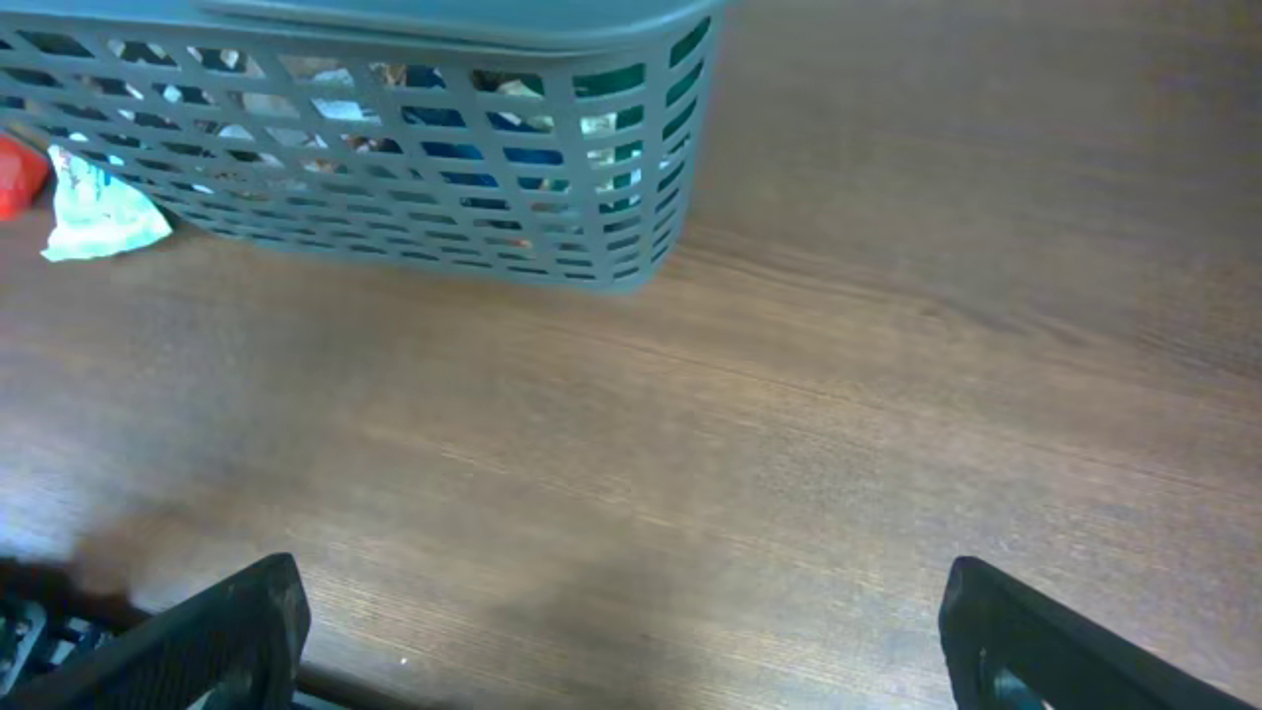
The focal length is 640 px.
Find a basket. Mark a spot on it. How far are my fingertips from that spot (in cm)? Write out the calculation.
Where the fingertips would meet: at (623, 587), depth ≈ 9.5 cm
Basket: at (448, 141), depth ≈ 26.5 cm
Forward = object depth - fingertip depth = 26.5 - 9.5 = 17.0 cm
Right of the fingertips ≈ -7.3 cm
Down from the fingertips ≈ -12.3 cm
Distance = √(forward² + right² + down²) = √(17.0² + (-7.3)² + (-12.3)²) = 22.2 cm
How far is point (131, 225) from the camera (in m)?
0.473
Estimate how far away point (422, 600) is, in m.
0.391
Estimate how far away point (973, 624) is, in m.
0.086
